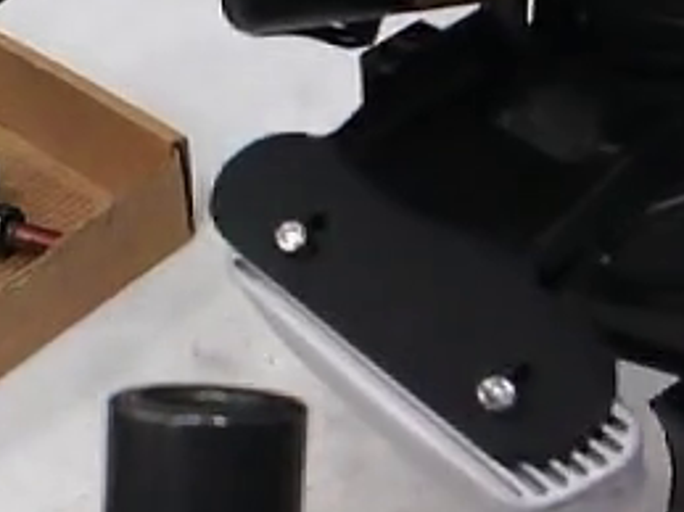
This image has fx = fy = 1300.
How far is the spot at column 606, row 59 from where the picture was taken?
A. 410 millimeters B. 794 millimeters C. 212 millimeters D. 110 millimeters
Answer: C.
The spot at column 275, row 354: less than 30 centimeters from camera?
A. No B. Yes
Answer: A.
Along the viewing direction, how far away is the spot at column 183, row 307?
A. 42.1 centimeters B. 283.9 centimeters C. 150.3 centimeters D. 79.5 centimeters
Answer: A.
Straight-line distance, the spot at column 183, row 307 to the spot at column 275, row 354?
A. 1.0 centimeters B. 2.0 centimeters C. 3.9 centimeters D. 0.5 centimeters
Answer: C.
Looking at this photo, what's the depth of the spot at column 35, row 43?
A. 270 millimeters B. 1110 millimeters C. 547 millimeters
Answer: C.
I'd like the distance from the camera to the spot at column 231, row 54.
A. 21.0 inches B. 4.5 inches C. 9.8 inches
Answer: A.
